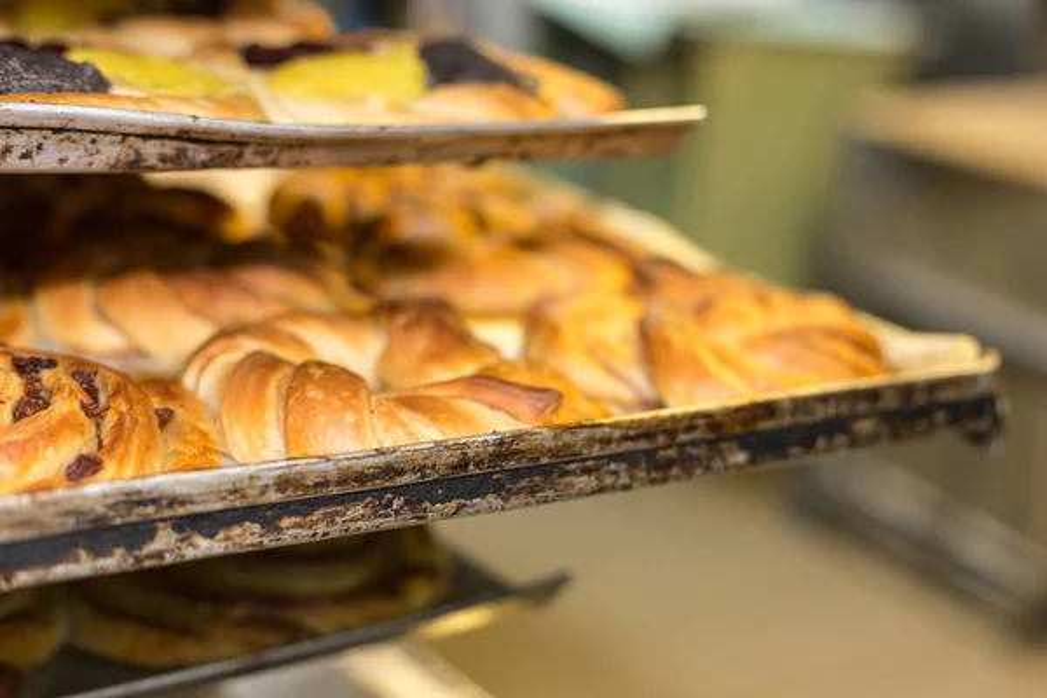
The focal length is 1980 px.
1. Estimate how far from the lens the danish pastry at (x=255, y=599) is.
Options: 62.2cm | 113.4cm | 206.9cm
62.2cm
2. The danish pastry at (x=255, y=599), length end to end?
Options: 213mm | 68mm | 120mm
120mm
